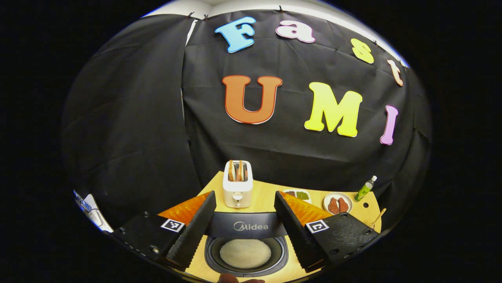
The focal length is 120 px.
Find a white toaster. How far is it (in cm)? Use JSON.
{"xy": [237, 184], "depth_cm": 41.9}
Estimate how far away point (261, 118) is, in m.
0.643
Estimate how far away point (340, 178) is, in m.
0.631
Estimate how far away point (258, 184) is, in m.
0.633
